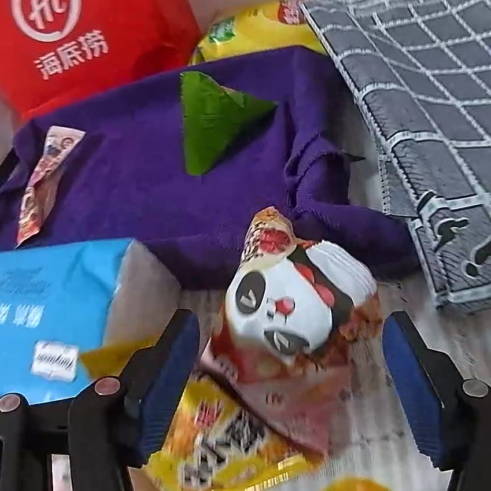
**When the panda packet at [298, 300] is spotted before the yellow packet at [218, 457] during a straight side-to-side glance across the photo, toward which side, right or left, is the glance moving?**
left

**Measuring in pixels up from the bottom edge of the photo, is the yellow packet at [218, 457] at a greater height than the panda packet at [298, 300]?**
no

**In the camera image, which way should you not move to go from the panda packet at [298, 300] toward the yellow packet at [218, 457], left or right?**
right

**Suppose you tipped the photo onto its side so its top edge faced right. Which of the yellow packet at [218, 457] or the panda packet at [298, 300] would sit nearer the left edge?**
the yellow packet

